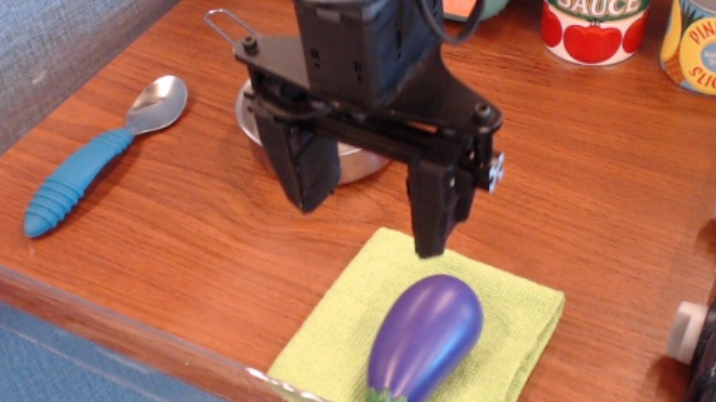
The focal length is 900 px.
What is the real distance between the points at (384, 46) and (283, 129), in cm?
5.7
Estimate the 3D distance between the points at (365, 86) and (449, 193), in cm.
4.5
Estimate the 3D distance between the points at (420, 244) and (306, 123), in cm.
6.0
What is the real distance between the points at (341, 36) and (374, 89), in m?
0.02
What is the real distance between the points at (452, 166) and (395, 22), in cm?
5.0
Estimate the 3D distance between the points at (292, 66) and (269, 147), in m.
0.04
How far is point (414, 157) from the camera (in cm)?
29.8
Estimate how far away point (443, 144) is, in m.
0.29
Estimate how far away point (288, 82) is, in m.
0.32
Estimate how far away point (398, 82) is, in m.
0.30
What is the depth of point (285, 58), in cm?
31.4
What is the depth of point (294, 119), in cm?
32.4
